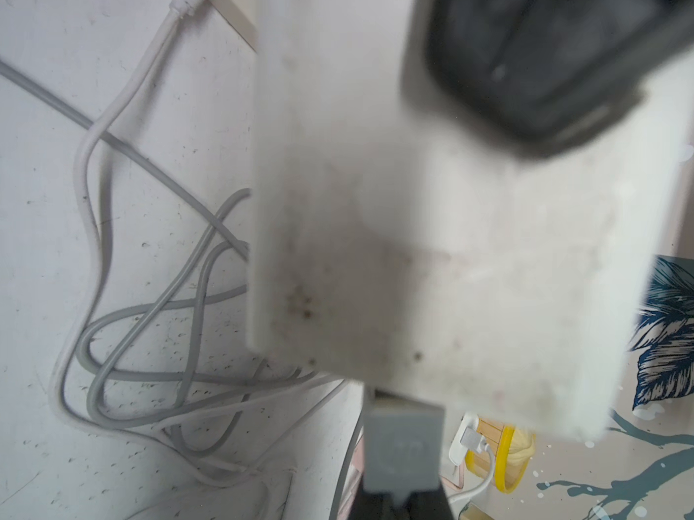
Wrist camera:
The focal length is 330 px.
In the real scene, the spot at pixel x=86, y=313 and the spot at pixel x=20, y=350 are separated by 1.0 inches, point to point.
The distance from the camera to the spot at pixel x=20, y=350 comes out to 6.7 inches.
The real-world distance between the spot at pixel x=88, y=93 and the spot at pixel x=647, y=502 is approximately 32.7 inches.
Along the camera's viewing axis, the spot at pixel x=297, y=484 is 11.4 inches out.
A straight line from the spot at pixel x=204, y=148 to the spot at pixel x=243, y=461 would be 7.9 inches long.
